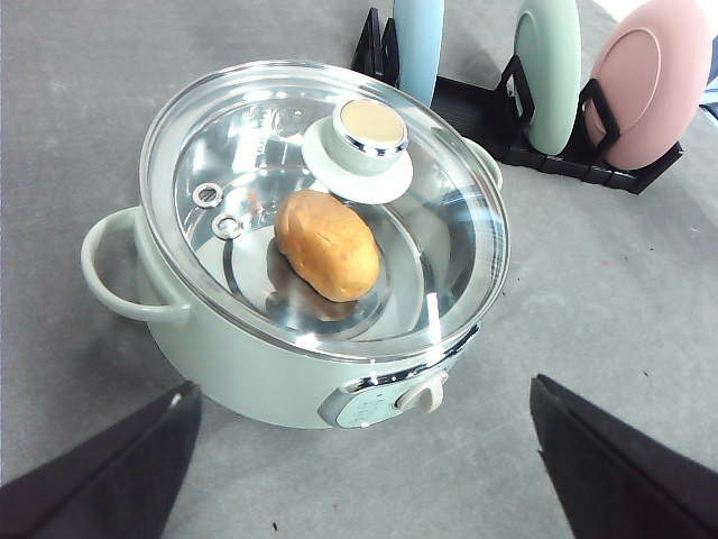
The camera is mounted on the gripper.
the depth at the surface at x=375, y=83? About 40.4 cm from the camera.
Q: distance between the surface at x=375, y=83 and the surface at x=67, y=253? My estimate is 27.5 cm.
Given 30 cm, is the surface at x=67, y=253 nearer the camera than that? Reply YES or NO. NO
